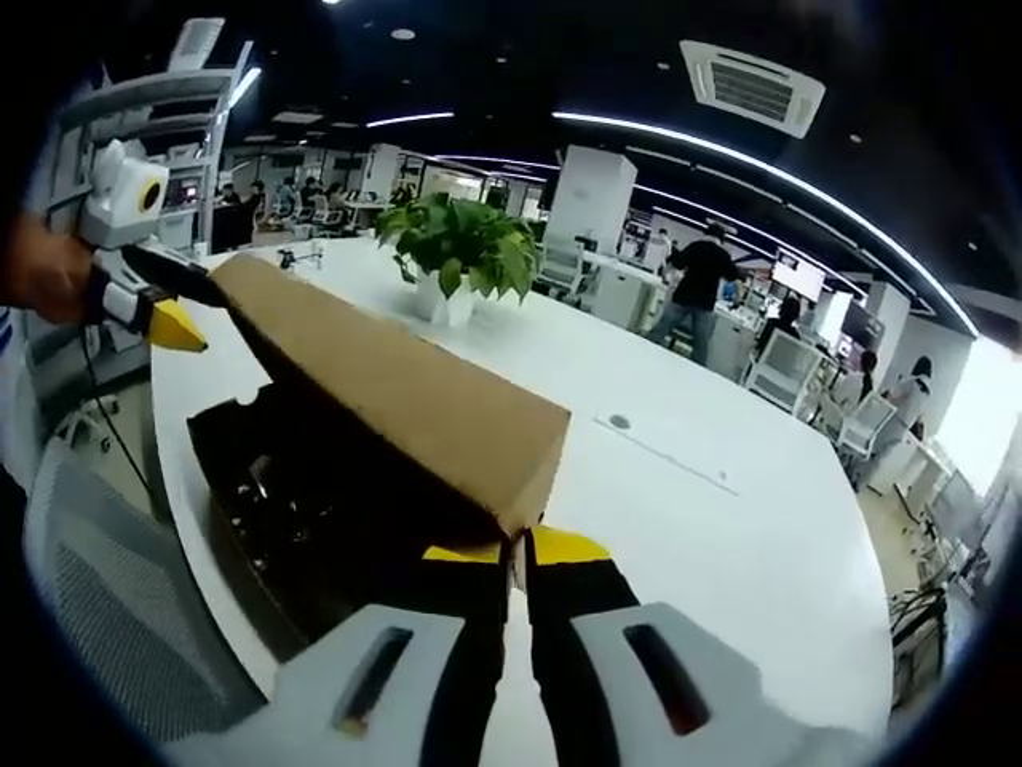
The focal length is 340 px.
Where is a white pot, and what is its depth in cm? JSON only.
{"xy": [438, 310], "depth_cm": 74.0}
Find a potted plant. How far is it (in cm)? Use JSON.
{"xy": [467, 246], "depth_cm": 63.6}
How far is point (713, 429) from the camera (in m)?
0.612
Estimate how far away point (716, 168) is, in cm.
364.7
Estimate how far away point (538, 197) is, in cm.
549.0
